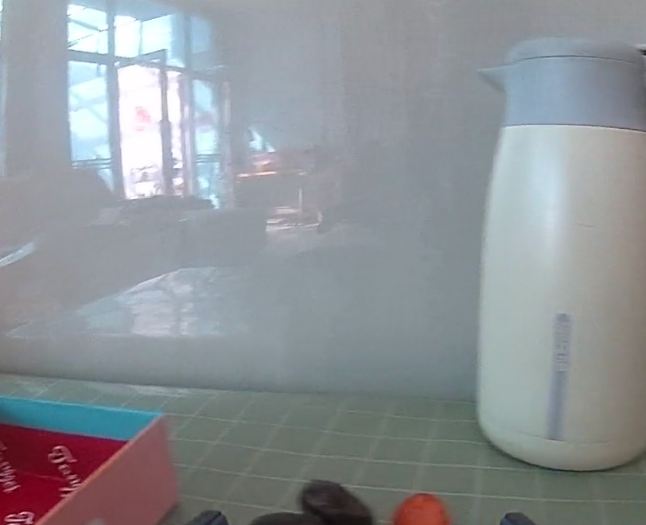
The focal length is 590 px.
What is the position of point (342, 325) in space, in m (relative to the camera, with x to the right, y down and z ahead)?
(0.016, 0.053, 0.501)

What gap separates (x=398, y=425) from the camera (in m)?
0.41

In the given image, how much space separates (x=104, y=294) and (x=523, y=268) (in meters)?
0.42

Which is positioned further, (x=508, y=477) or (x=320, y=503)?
(x=508, y=477)

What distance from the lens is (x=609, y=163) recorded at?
11.86 inches

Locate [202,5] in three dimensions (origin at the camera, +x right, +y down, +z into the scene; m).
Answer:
(-0.111, -0.239, 0.500)

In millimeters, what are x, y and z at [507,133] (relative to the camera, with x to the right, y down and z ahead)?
(110, -82, 344)

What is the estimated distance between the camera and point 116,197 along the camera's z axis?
1.835ft

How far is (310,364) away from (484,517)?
254 millimetres

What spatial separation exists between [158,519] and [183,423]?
138mm

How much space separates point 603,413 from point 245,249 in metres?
0.33

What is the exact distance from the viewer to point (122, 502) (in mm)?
265

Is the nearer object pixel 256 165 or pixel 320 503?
pixel 320 503

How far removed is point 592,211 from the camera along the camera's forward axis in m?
0.30

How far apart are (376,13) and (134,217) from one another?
28.9 centimetres

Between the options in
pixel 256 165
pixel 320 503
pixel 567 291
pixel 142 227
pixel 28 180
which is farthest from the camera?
pixel 28 180

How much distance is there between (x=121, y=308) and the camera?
0.58 metres

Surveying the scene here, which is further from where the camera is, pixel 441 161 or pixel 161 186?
pixel 161 186

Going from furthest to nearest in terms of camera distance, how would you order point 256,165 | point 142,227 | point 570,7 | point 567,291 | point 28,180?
1. point 28,180
2. point 142,227
3. point 256,165
4. point 570,7
5. point 567,291

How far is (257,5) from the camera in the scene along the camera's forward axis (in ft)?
1.59

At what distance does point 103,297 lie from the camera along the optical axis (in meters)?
0.58

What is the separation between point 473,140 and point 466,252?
0.09m

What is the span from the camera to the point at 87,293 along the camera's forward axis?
589mm
